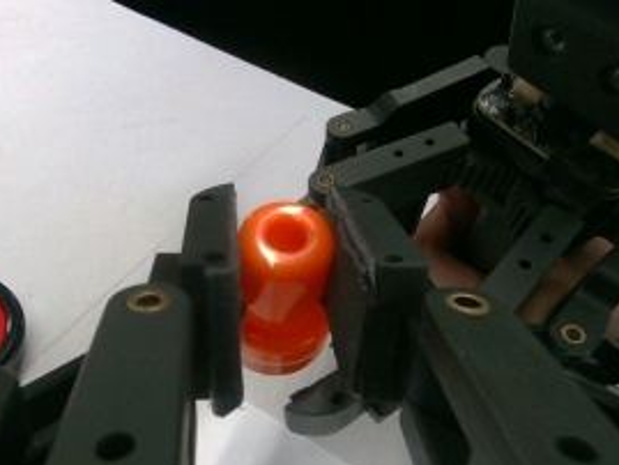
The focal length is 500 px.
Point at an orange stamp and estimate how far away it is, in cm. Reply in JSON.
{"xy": [286, 286], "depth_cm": 9.8}
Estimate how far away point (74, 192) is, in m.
0.279
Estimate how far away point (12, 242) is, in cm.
24.0
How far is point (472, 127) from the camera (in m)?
0.156
